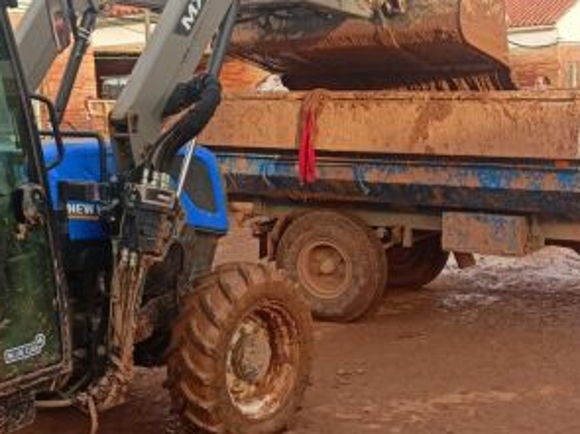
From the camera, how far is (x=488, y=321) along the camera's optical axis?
23.1 ft

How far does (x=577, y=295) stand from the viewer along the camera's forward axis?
305 inches

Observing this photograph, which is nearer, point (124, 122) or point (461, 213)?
point (124, 122)

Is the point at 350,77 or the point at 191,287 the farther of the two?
the point at 350,77

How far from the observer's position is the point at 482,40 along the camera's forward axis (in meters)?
6.45

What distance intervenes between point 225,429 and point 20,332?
117 centimetres

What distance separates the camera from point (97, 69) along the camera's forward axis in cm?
1889

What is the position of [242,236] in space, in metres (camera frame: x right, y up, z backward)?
(-0.53, -0.22, -10.87)

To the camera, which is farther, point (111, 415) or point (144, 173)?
point (111, 415)

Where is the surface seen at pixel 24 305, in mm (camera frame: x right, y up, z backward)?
(-1002, -334, -3637)

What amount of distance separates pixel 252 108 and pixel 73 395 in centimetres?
356

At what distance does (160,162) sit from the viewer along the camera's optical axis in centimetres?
433

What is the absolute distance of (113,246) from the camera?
165 inches

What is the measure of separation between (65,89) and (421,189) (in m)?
2.70

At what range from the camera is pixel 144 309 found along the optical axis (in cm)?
444

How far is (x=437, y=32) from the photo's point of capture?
6268 mm

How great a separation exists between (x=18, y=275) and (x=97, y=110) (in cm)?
869

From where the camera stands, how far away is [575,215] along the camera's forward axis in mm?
6043

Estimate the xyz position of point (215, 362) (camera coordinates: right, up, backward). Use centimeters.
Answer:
(-33, -64, -428)

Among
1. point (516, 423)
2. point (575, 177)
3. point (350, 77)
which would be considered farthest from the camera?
point (350, 77)

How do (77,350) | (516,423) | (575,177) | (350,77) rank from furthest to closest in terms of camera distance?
(350,77) > (575,177) > (516,423) > (77,350)

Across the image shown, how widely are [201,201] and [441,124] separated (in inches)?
83.1

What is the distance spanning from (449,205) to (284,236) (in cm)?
146
